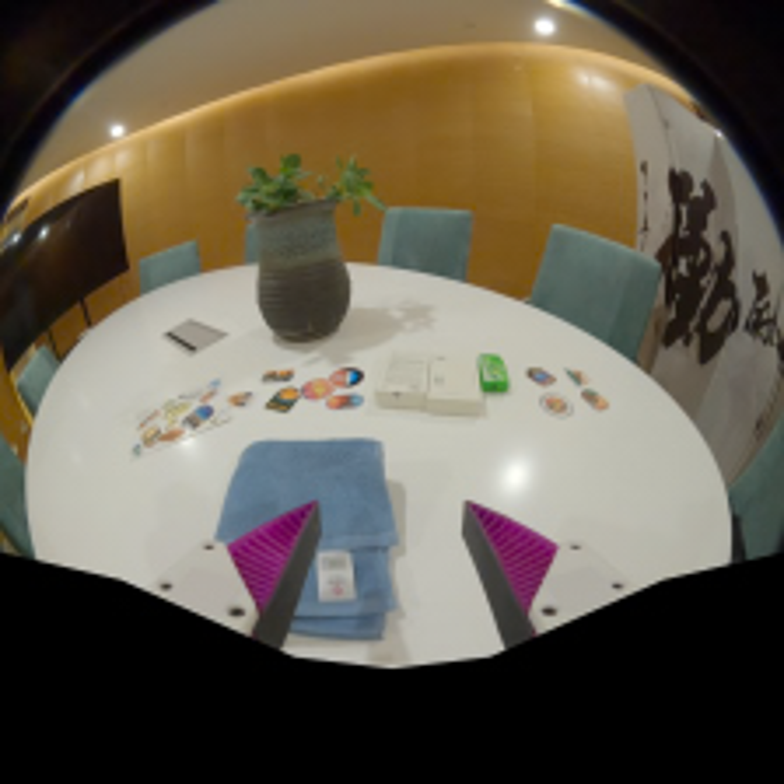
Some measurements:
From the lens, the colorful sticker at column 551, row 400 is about 44 cm away.
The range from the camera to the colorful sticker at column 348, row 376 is 52 cm.
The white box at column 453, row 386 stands 3 cm high.
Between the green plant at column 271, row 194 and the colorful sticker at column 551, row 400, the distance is 59 cm.
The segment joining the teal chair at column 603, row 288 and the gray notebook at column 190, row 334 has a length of 132 cm.
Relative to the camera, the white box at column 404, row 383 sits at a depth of 45 cm.
